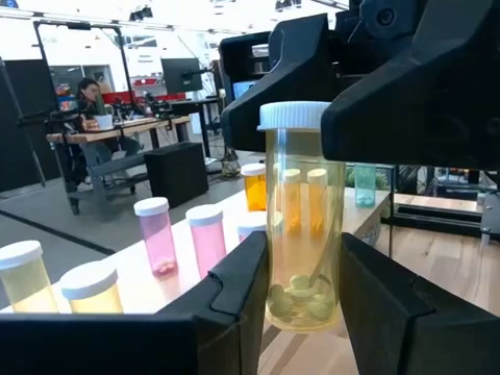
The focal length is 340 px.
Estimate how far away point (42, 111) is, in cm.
365.2
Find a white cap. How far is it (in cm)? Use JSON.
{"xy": [16, 254], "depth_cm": 20.3}
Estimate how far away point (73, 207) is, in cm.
350.0
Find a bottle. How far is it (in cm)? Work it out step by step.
Position in the image: (305, 177)
Endpoints: (299, 102), (308, 331)
Span in the image = √((308 - 299)² + (331 - 102)²) = 229 px
Physical span ≈ 6.3 cm
Distance = focal length × physical span / span in the image = 340 × 6.3 / 229 = 9.4 cm
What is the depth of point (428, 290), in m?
0.069
